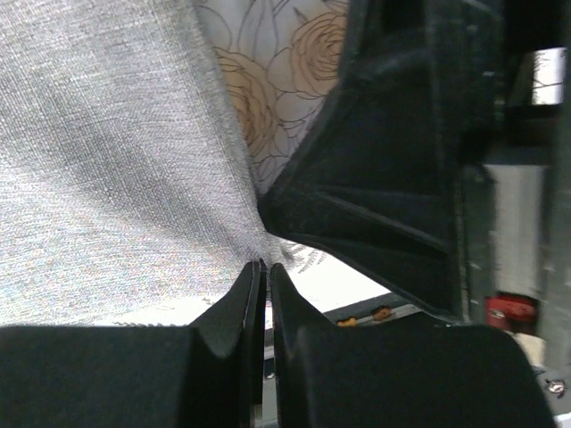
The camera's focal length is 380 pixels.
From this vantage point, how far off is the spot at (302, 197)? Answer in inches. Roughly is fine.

about 5 in

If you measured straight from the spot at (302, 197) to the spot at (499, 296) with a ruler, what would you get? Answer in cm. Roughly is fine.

about 6 cm

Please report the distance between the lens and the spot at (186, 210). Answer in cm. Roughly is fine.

about 15 cm

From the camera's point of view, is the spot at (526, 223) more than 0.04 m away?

yes

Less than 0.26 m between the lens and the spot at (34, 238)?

yes

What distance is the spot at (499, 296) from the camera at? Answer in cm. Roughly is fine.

about 8 cm

